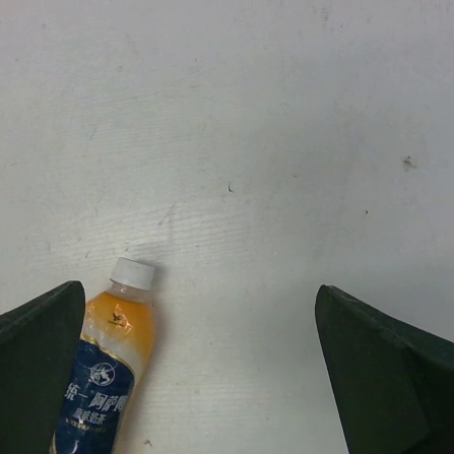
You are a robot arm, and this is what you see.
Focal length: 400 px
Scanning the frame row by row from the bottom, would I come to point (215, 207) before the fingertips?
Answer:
No.
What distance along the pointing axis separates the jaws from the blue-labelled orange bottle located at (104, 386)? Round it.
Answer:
Estimated 0.02 m.
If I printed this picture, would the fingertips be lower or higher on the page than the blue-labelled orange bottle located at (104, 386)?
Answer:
The fingertips are higher in the picture.
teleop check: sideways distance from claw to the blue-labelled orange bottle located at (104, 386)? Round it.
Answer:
That's 0.07 m left.
